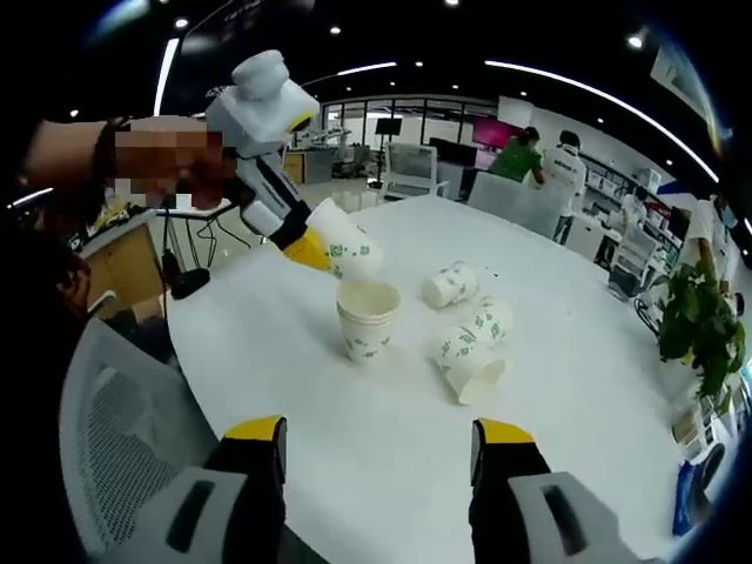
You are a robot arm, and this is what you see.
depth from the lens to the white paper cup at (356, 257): 23.6 cm.
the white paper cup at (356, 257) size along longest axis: 8.5 cm.
